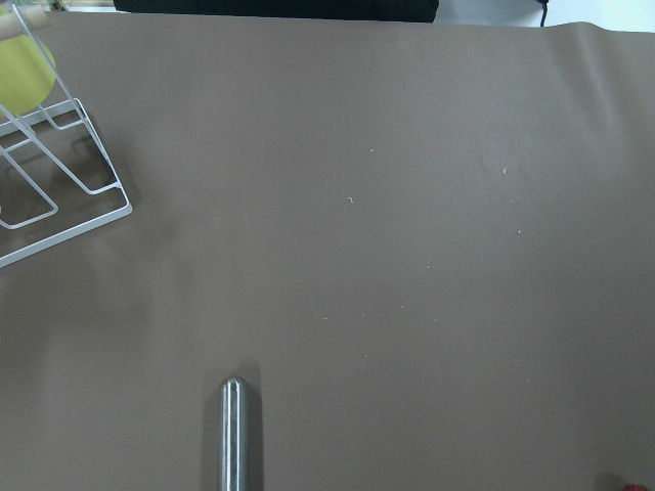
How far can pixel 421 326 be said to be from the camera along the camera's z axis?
0.446 metres

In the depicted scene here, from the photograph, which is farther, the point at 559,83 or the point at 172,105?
the point at 559,83

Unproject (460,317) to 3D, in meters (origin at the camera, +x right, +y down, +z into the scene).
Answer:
(0.126, 0.066, 0.454)

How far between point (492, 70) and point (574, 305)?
0.946 feet

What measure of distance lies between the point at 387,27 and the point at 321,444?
0.466 m

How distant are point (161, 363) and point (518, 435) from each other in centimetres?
31.9

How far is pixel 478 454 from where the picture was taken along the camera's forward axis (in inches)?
16.26

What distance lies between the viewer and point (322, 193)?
48.0cm

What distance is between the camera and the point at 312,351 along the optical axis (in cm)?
42.5

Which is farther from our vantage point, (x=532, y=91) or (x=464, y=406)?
(x=532, y=91)

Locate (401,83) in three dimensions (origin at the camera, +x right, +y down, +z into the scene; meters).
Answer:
(0.084, -0.187, 0.540)

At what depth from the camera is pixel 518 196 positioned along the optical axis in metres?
0.509

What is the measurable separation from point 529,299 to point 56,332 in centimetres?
43.4

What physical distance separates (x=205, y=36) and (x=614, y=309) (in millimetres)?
520

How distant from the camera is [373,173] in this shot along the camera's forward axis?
49.5 cm

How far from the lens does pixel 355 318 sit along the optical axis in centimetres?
44.0

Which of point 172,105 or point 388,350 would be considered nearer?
point 388,350

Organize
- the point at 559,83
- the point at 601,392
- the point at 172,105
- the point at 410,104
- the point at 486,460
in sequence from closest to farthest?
the point at 486,460 → the point at 601,392 → the point at 172,105 → the point at 410,104 → the point at 559,83

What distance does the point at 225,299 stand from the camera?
0.430m

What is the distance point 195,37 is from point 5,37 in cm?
25.4

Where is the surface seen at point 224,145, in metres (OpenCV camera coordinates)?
(-0.105, -0.104, 0.483)

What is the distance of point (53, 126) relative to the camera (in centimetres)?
45.5

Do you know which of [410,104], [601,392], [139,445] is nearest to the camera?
[139,445]
